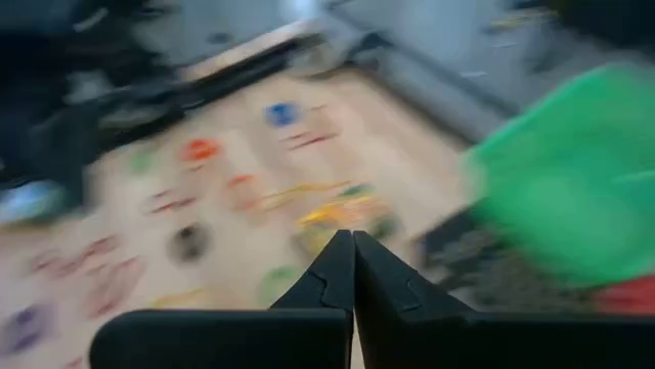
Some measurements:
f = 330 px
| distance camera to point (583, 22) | 189.5 cm |
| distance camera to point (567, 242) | 23.0 cm |
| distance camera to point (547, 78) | 177.7 cm |
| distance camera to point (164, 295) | 40.5 cm |
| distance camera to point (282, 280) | 39.4 cm |
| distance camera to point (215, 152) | 55.8 cm |
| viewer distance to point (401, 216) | 42.5 cm |
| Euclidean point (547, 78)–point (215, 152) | 192.5 cm |
